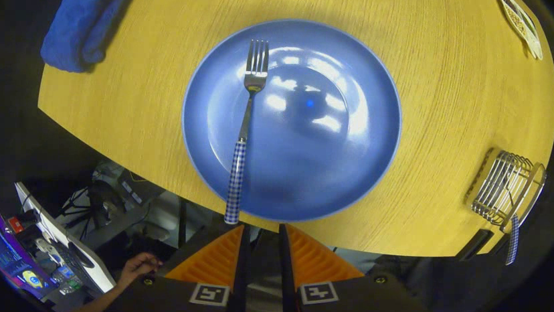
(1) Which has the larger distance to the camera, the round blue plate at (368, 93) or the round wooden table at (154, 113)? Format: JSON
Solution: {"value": "round wooden table"}
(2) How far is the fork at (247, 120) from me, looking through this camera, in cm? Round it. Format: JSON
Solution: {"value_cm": 21}
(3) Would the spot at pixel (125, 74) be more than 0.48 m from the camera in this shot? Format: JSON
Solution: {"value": false}
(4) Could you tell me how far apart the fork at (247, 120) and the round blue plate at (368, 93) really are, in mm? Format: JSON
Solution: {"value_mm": 123}
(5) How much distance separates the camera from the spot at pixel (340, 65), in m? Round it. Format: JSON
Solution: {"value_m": 0.19}
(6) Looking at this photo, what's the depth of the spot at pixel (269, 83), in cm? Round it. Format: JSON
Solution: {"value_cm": 20}
